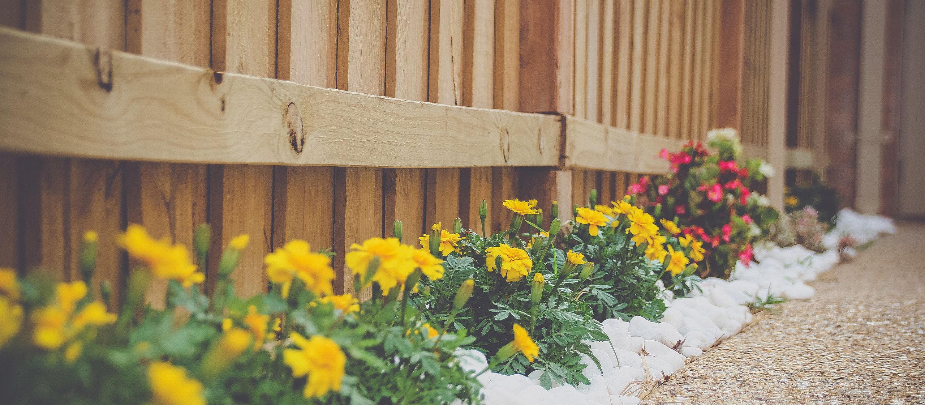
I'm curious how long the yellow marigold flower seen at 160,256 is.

6.0 centimetres

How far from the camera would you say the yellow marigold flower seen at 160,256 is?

49.0 centimetres

